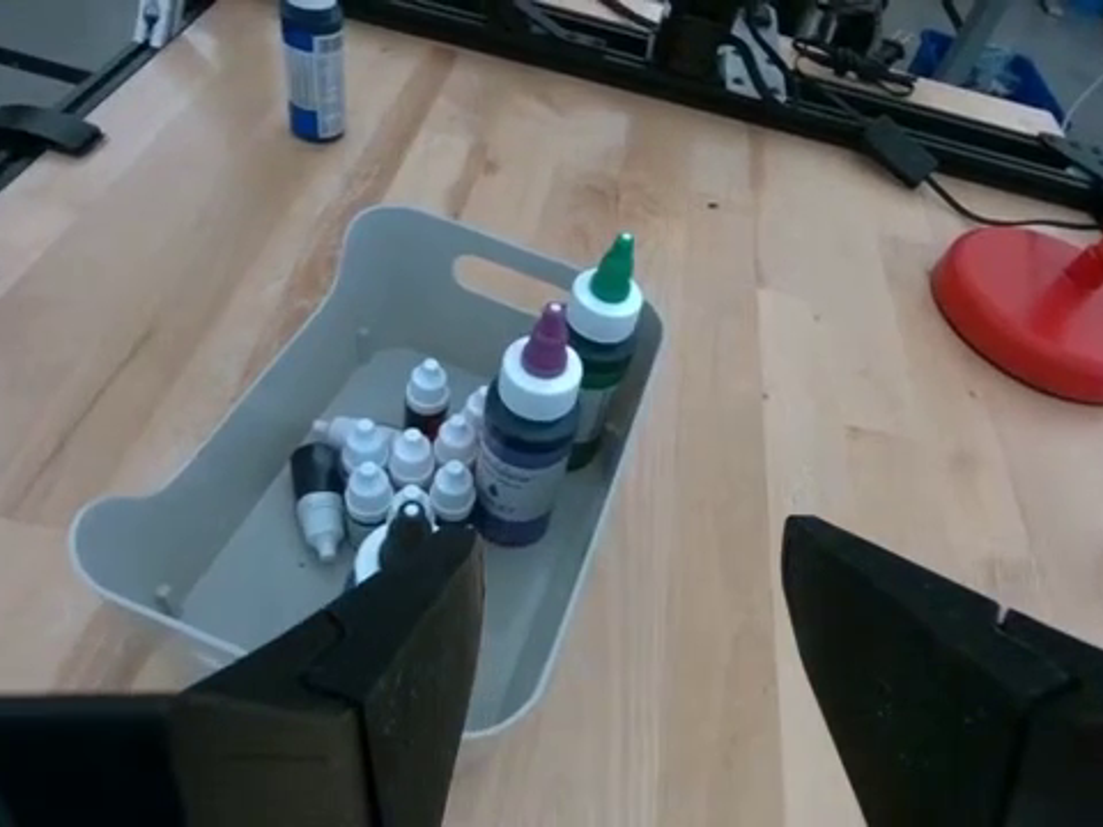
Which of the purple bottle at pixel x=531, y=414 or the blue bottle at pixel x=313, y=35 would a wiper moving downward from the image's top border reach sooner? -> The blue bottle.
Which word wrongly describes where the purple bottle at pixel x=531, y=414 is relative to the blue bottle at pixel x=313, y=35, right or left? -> Left.
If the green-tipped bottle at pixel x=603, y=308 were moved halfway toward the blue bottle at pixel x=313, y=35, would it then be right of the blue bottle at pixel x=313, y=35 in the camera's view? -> Yes.
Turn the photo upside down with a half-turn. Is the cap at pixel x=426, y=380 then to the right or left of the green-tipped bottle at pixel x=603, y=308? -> Right.
